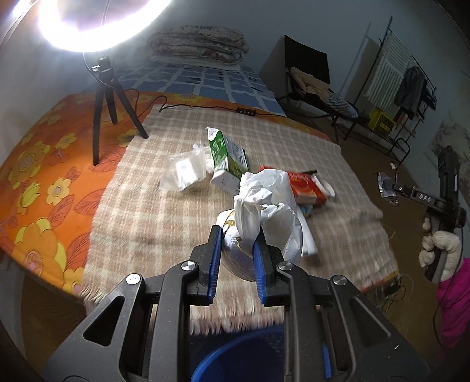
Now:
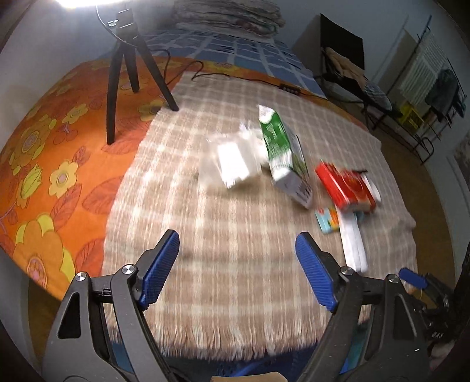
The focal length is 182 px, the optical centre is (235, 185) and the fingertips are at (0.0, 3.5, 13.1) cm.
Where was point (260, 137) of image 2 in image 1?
[209, 153]
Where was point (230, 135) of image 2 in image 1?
[185, 153]
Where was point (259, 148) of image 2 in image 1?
[208, 161]
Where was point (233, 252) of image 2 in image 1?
[186, 238]
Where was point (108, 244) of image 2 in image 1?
[93, 235]
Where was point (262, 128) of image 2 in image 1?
[210, 145]
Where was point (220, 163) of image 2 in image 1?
[177, 174]
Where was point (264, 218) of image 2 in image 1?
[212, 213]
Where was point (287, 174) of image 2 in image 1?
[222, 174]
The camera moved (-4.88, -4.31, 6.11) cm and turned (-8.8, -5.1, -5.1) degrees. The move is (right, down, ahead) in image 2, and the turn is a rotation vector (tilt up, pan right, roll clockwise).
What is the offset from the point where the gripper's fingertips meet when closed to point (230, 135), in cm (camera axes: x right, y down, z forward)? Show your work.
Match in image 1: (185, 153)
Lens distortion: too large to triangulate
Depth by eye ≈ 27.3 cm
Right of the camera ≈ -0.9 cm
Down from the camera ≈ -7.8 cm
Offset = (right, down, depth) − fingertips = (-0.9, -7.8, 27.3) − (0.0, 3.5, 13.1) = (-0.9, -11.3, 14.2) cm
Would closing now pinch that exact spot? no
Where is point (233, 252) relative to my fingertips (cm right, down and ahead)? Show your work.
Match in image 1: (186, 238)
Lens distortion: small
With the camera's turn undone = (186, 238) rotated by (8.8, 5.1, 5.1) degrees = (201, 204)
Shift in y = 204 − 252 = -48 px
Pixels from centre = 204 − 185 = 19 px
Depth = (focal length × move down − pixels from centre × move ahead) / shift = (182 × (-4.31) − 19 × 6.11) / (-48) = (-784.42 − 116.09) / (-48) = -900.51 / (-48) = 18.8 cm
Right of the camera ≈ -0.2 cm
Down from the camera ≈ 7.2 cm
Offset = (right, down, depth) − fingertips = (-0.2, 7.2, 18.8) − (0.0, 3.5, 13.1) = (-0.2, 3.7, 5.7) cm
Would closing now pinch that exact spot? no
